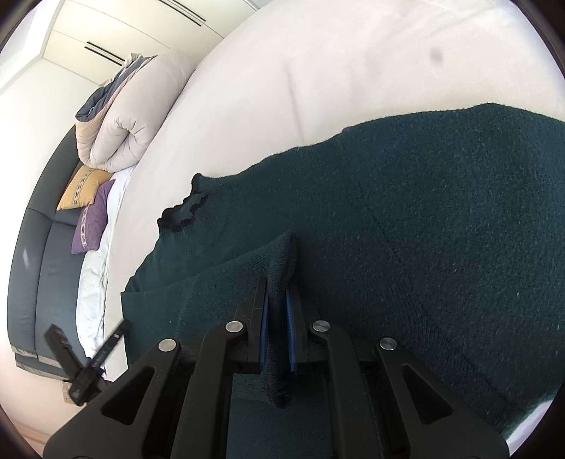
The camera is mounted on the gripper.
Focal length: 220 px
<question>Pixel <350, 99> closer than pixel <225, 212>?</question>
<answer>yes</answer>
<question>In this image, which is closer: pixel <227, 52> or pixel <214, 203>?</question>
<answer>pixel <214, 203></answer>
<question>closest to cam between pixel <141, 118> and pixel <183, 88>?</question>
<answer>pixel <141, 118></answer>
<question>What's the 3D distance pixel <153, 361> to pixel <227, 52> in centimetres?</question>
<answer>89.5</answer>
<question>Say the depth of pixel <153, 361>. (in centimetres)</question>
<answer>5.8</answer>
